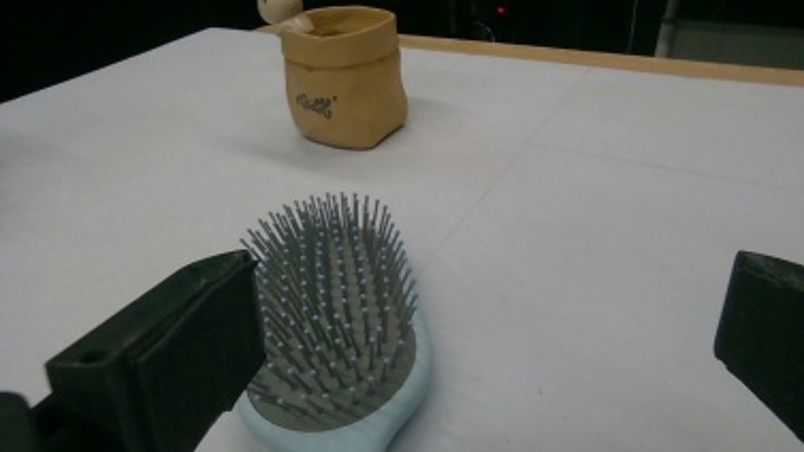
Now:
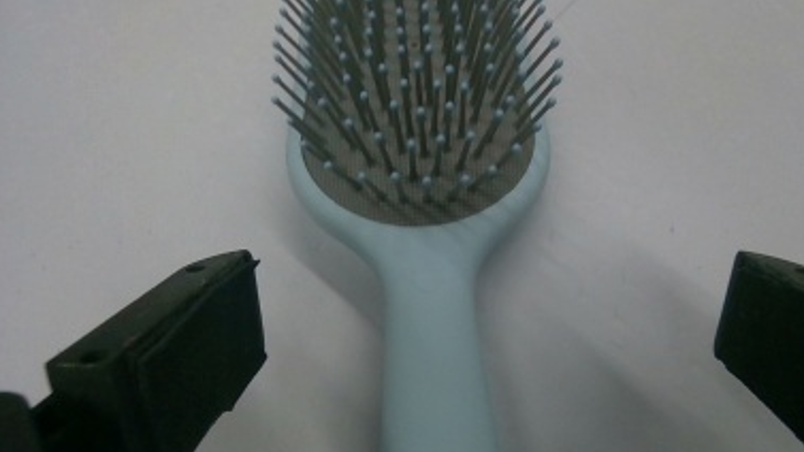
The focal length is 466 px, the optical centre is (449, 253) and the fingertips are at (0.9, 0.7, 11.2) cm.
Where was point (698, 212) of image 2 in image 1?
[559, 372]
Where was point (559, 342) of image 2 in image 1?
out of view
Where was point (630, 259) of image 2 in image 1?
[510, 422]
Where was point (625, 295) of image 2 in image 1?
out of view
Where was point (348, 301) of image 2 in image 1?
out of view
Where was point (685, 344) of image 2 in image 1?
out of view
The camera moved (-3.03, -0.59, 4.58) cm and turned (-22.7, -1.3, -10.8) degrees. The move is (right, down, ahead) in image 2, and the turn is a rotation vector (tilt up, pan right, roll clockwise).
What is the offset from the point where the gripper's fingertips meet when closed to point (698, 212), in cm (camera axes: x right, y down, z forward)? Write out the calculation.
Match in image 1: (559, 372)
Lens distortion: small
With the camera's turn undone = (559, 372) rotated by (22.7, 1.3, 10.8) degrees = (560, 205)
Shift in x = 560 - 698 = -138 px
Pixels from centre = 560 - 449 = 111 px
Depth = (focal length · move right - pixels from centre · move ahead) / shift = (466 · (-3.03) - 111 · 4.58) / (-138) = (-1411.98 - 508.38) / (-138) = -1920.36 / (-138) = 13.9 cm
Right of the camera = (x - centre x) · depth / focal length = (698 - 449) · 13.9 / 466 = 7.4 cm
Down from the camera = (y - centre y) · depth / focal length = (212 - 253) · 13.9 / 466 = -1.2 cm
Offset = (right, down, depth) - fingertips = (7.4, -1.2, 13.9) - (0.9, 0.7, 11.2) = (6.5, -1.9, 2.7) cm
Would closing now pinch that exact spot? no
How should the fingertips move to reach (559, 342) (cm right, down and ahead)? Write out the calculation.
Match in image 1: out of view, so can't triangulate
Estimated depth ≈ 11.9 cm
Right of the camera = (x - centre x) · depth / focal length = (559 - 449) · 11.9 / 466 = 2.8 cm
Down from the camera = (y - centre y) · depth / focal length = (342 - 253) · 11.9 / 466 = 2.3 cm
Offset = (right, down, depth) - fingertips = (2.8, 2.3, 11.9) - (0.9, 0.7, 11.2) = (1.9, 1.6, 0.7) cm
Would closing now pinch that exact spot? maybe
